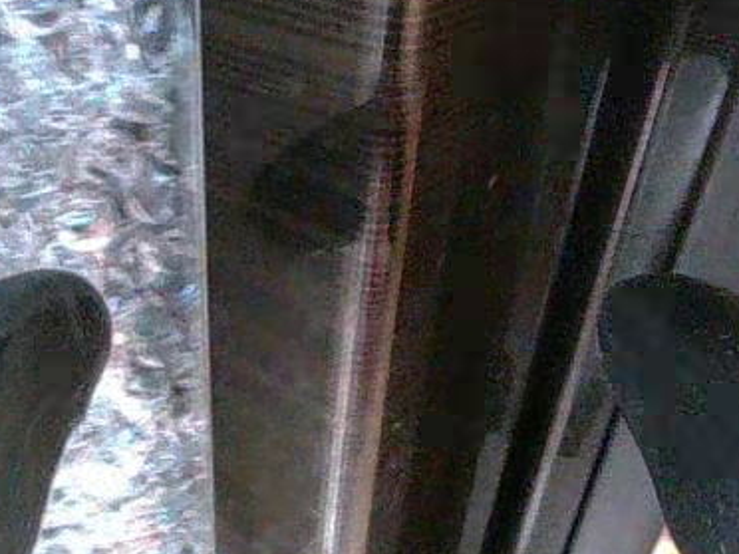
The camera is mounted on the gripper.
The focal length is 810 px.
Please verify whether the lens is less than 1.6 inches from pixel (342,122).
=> no
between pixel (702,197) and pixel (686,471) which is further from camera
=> pixel (702,197)
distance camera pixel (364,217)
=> about 3.8 inches
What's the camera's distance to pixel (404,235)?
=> about 3.9 inches
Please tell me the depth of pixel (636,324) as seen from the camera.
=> about 3.9 inches
